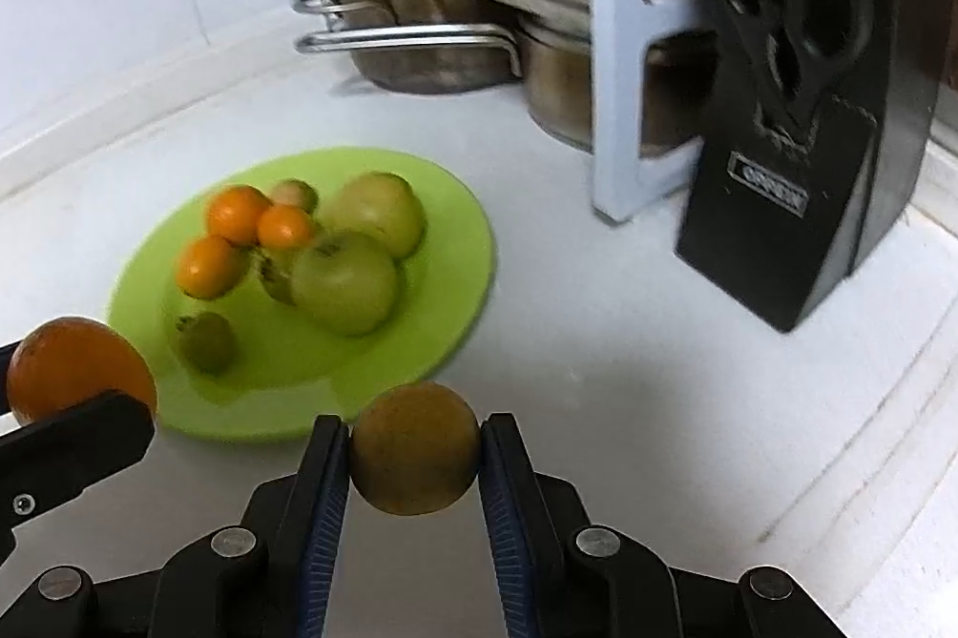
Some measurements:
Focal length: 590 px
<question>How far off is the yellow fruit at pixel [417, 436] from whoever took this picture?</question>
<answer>10.9 cm.</answer>
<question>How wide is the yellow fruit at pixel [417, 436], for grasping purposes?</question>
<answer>2.5 cm.</answer>
